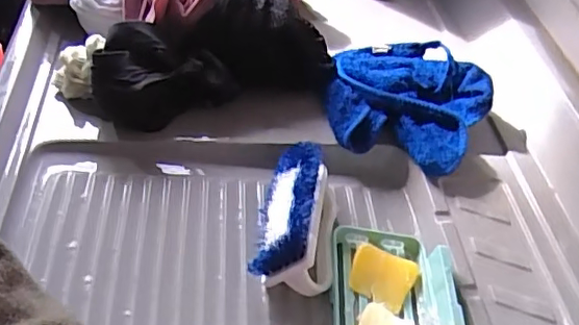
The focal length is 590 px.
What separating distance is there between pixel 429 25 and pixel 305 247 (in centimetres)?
49.1

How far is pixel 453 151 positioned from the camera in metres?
0.656

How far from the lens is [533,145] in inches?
28.28

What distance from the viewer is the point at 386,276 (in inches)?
22.54

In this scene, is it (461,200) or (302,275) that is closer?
(302,275)

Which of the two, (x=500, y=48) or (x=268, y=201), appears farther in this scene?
(x=500, y=48)

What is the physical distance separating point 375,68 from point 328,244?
24.9 centimetres

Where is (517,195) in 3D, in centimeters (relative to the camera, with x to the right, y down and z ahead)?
(24.2, 3.4, 66.6)

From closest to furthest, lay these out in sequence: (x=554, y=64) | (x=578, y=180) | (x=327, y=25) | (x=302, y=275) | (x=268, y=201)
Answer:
(x=302, y=275) < (x=268, y=201) < (x=578, y=180) < (x=554, y=64) < (x=327, y=25)

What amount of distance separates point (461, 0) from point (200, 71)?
1.467ft

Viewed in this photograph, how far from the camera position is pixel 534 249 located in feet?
2.013

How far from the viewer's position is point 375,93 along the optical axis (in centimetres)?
68.7

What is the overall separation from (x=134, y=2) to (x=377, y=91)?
0.308m

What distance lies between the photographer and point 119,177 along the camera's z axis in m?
0.622

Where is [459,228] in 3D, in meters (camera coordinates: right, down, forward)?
(0.170, 0.066, 0.621)

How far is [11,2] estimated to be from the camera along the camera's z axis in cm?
109.2

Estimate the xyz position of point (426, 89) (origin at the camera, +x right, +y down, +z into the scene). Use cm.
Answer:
(16.2, -8.8, 72.3)

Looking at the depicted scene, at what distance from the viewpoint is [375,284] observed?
1.869ft

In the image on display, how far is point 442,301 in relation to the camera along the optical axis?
1.776 feet

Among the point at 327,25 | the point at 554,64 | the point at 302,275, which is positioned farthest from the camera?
the point at 327,25

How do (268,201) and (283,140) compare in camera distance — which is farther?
(283,140)

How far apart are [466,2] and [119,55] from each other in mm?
531

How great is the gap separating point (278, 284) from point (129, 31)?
314 millimetres
